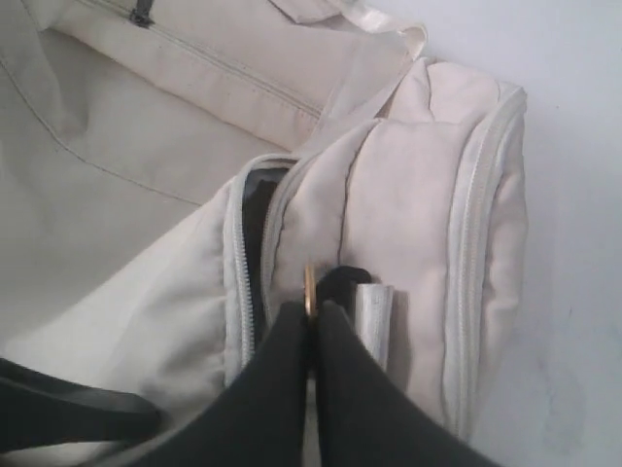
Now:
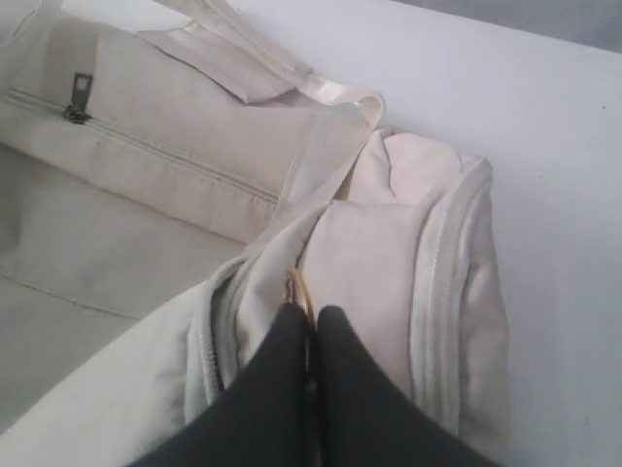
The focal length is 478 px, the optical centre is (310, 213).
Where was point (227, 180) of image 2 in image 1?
[276, 93]
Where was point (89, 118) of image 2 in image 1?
[153, 23]
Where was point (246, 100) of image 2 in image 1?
[296, 20]
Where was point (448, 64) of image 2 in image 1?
[484, 5]
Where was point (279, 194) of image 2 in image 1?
[322, 109]
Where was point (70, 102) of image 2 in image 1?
[135, 6]
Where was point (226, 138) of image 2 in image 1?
[278, 54]
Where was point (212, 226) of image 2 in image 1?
[259, 133]
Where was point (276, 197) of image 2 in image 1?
[319, 112]
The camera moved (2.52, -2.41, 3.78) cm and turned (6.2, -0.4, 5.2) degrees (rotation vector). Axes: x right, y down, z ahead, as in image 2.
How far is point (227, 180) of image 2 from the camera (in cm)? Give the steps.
Match in image 1: (276, 93)
Lens distortion: small
With the camera's turn undone = (276, 93) rotated by (-6.2, 0.4, -5.2) degrees = (272, 150)
Disparity in x = 272 - 227 = 45 px
Pixels from centre = 272 - 310 = -38 px
Depth = (focal length × move right - pixels from centre × move ahead) / disparity = (478 × 2.52 - (-38) × 3.78) / 45 = (1204.56 - (-143.64)) / 45 = 1348.2 / 45 = 30.0 cm
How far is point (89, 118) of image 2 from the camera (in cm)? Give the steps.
Match in image 1: (153, 23)
Lens distortion: small
With the camera's turn undone = (153, 23) rotated by (-6.2, 0.4, -5.2) degrees = (148, 95)
Disparity in x = 148 - 89 = 59 px
Pixels from centre = 148 - 310 = -162 px
Depth = (focal length × move right - pixels from centre × move ahead) / disparity = (478 × 2.52 - (-162) × 3.78) / 59 = (1204.56 - (-612.36)) / 59 = 1816.92 / 59 = 30.8 cm
